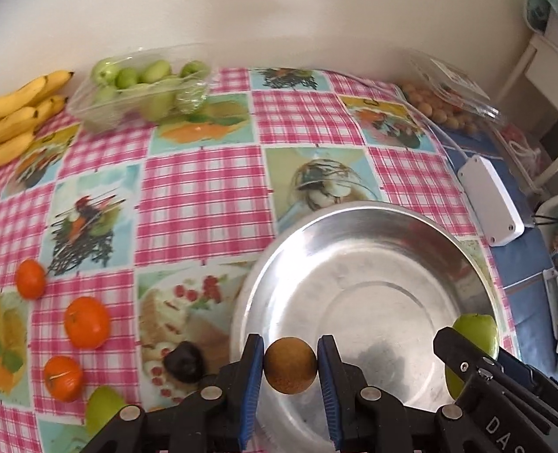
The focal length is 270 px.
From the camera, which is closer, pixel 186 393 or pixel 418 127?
pixel 186 393

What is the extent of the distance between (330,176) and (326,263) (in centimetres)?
9.9

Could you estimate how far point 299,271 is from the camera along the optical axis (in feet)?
0.689

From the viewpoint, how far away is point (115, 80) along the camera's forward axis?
296mm

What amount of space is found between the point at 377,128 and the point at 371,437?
0.347 meters

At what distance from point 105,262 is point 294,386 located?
0.635 feet

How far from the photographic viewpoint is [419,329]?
0.201m

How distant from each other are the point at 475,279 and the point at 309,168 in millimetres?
198

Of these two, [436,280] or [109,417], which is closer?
[109,417]

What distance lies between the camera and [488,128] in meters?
0.428

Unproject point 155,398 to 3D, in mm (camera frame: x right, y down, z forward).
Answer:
(-93, 122, 154)

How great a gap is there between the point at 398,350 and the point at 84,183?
0.354 m

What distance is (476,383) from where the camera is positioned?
0.215ft

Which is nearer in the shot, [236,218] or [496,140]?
[236,218]

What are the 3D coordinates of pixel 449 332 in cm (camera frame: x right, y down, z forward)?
(9.9, 5.8, 12.5)

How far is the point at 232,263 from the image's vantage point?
0.215 metres

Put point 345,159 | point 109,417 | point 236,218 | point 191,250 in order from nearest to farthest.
1. point 109,417
2. point 191,250
3. point 236,218
4. point 345,159

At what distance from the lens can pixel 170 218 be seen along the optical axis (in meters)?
0.231

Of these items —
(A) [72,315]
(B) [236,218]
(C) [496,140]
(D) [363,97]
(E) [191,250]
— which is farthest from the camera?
(C) [496,140]

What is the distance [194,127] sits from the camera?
29.2cm

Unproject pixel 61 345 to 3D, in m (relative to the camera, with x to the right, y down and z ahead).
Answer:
(-0.190, 0.091, 0.160)

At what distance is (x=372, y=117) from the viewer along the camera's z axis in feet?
1.121

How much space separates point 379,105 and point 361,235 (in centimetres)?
25.9
